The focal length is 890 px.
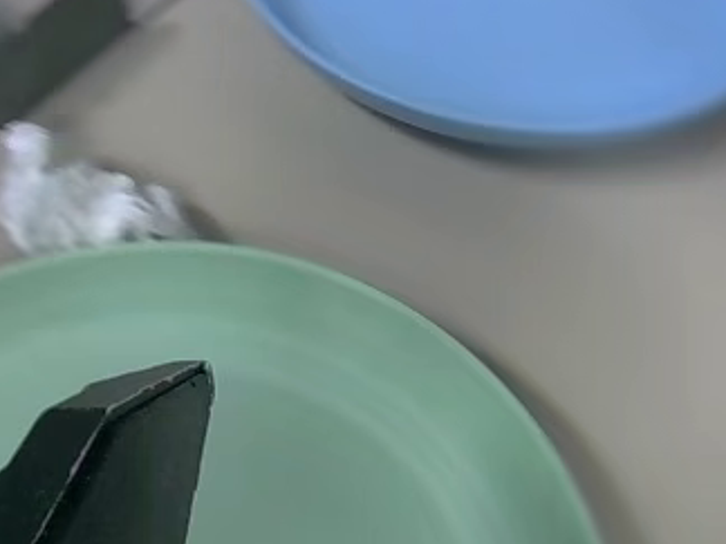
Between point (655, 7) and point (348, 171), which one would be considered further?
point (655, 7)

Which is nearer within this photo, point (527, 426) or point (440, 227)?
point (527, 426)

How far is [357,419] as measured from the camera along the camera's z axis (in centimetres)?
20.5

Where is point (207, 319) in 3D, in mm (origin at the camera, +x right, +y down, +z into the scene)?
(-37, 12, 216)

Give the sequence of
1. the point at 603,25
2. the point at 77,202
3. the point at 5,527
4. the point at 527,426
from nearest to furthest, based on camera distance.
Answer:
the point at 5,527
the point at 527,426
the point at 77,202
the point at 603,25

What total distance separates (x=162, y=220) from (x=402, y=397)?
7.9cm

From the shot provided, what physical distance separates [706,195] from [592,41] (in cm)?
6.4

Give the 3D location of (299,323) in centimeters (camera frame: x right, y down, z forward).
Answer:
(-1.5, 1.3, 21.6)

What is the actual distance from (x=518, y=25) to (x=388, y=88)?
53 millimetres

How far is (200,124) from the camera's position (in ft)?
0.830

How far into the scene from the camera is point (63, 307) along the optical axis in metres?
0.217

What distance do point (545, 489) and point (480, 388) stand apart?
2.7 cm

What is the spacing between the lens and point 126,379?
3.71 inches

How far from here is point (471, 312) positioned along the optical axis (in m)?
0.222

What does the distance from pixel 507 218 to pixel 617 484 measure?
0.077 m

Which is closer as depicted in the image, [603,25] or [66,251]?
[66,251]

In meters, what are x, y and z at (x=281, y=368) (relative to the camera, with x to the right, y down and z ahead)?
(-0.019, 0.023, 0.211)

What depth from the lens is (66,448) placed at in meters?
0.073

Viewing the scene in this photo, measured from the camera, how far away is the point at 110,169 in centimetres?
24.4

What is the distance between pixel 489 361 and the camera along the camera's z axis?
214 mm

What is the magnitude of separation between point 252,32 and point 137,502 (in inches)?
8.40

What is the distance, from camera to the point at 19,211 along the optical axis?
0.759 ft

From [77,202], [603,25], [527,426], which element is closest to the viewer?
[527,426]
